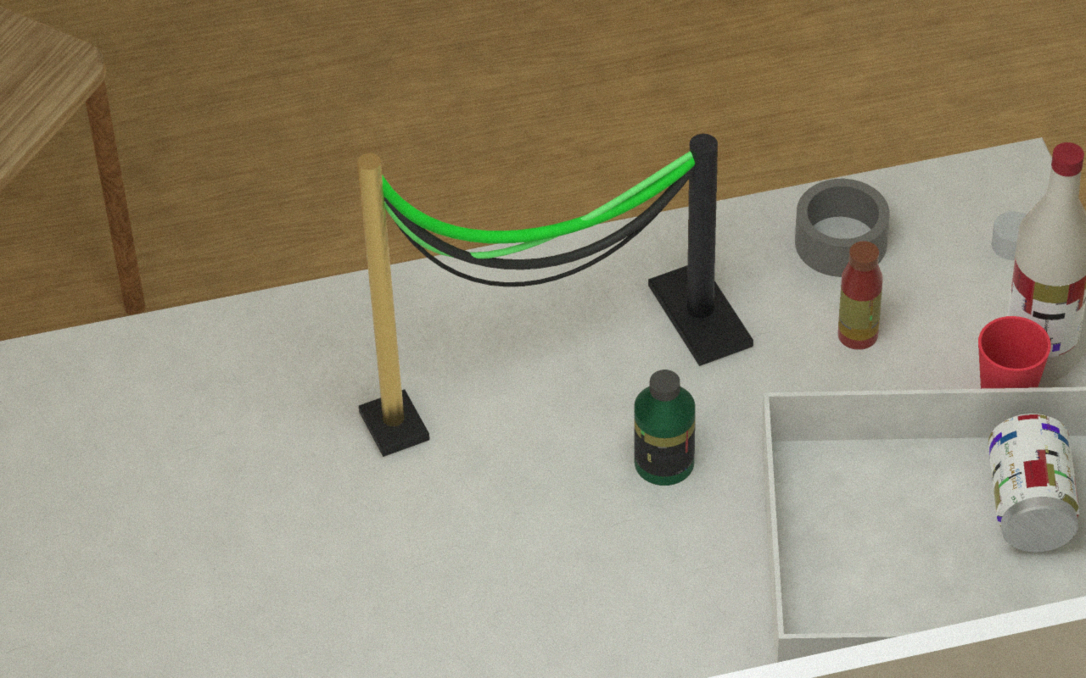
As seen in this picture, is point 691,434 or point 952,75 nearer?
point 691,434

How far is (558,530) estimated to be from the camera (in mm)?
3205

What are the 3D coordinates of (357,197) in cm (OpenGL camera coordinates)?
(-25.4, 19.3, -439.7)

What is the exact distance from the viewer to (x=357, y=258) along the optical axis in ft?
14.19

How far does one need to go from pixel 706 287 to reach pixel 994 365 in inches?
12.46

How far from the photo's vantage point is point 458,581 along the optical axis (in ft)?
10.39

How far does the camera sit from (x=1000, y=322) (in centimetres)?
324.7

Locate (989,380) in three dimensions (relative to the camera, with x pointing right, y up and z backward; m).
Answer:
(0.450, -0.042, -3.235)

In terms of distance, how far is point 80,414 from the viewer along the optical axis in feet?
10.89

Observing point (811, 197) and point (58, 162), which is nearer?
point (811, 197)

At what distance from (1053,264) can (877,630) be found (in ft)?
1.33

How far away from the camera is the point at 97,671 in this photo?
3108 mm

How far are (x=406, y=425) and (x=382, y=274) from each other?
0.23 metres

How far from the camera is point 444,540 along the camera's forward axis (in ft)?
10.50

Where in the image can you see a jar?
[1033,482]

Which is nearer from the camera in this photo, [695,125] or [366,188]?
[366,188]

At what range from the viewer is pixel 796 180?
173.16 inches

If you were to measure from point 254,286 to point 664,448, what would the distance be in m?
1.23
